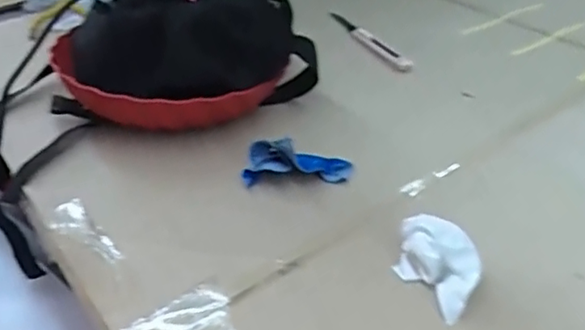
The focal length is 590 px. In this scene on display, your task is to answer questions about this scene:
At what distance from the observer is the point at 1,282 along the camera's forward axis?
71.1 centimetres

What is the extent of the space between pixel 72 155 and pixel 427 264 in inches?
13.32

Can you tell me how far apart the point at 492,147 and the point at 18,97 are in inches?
19.54

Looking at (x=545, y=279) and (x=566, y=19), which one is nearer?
(x=545, y=279)

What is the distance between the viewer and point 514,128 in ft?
1.76

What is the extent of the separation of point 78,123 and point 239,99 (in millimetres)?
168

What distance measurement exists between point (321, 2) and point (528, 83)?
1.229 ft

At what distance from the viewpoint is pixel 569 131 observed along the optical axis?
0.53 m

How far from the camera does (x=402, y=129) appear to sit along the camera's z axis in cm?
54.9

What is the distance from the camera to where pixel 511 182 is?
0.47m

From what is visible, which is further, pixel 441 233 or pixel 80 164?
pixel 80 164

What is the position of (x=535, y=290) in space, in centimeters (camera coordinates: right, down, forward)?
(15.7, 8.1, 38.0)

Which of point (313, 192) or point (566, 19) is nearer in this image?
point (313, 192)

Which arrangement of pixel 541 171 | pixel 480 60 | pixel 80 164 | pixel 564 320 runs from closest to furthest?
pixel 564 320 → pixel 541 171 → pixel 80 164 → pixel 480 60

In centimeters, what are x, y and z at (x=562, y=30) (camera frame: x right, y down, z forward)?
(32.4, -16.1, 70.4)

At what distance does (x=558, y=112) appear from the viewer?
556mm

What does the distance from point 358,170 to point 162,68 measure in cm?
19.4

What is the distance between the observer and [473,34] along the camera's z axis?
2.304 feet

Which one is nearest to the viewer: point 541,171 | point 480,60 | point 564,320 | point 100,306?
point 564,320

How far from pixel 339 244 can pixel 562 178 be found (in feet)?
0.64

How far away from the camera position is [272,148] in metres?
0.48

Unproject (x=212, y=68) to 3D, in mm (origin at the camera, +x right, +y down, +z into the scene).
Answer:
(-66, -81, 490)

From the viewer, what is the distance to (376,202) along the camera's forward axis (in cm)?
45.8
